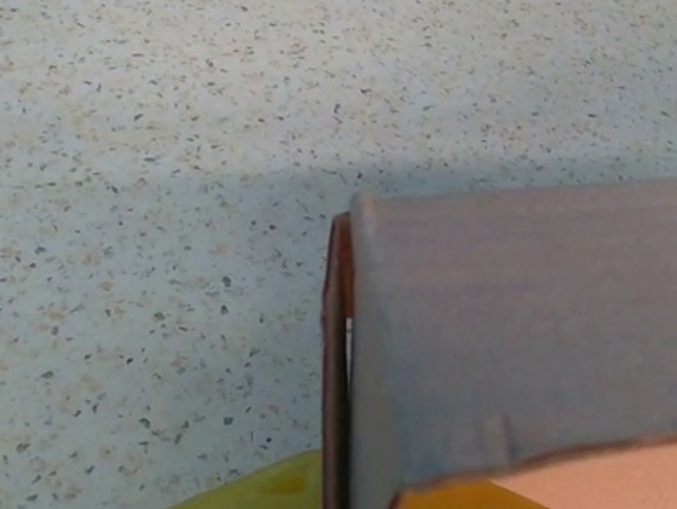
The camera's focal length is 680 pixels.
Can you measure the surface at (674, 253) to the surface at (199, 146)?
The surface at (674, 253) and the surface at (199, 146) are 24.1 cm apart.
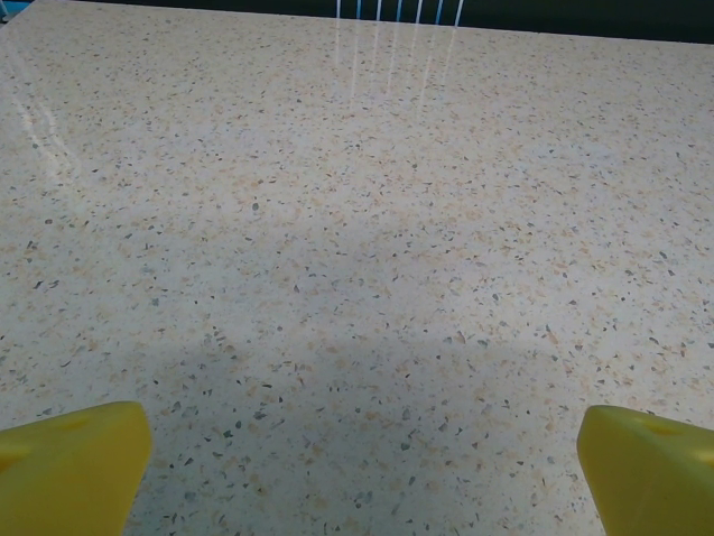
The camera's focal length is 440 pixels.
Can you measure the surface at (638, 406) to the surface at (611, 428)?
The surface at (638, 406) and the surface at (611, 428) are 11.0 cm apart.
